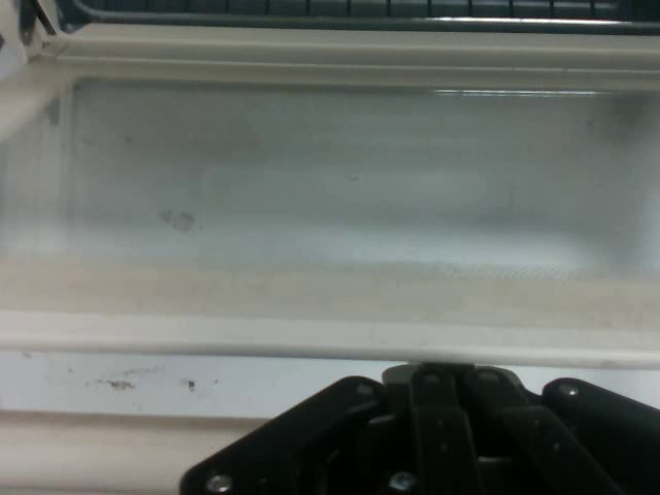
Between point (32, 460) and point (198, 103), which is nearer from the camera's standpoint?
point (32, 460)

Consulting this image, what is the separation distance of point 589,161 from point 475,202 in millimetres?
73

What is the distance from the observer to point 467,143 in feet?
1.23

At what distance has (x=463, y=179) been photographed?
367mm

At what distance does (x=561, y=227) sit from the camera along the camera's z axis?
0.35 metres

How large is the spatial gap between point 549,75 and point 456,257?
0.400 feet

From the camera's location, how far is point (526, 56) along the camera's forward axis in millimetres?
354

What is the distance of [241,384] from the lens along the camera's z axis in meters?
0.32

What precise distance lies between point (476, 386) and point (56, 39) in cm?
32.6

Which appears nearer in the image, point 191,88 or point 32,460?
point 32,460

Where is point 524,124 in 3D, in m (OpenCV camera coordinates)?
(0.117, -0.074, 0.380)

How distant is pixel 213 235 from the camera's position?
0.35 metres

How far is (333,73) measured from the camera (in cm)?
36.9

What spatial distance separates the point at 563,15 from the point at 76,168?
0.967 ft

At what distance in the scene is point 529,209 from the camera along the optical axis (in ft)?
1.18

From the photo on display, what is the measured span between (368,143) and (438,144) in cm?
4.2

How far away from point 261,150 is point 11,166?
0.15 metres

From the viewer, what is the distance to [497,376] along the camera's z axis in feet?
0.46

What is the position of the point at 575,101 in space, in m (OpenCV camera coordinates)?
(0.150, -0.089, 0.386)

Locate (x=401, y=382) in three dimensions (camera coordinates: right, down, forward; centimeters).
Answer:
(1.6, 3.0, 13.8)
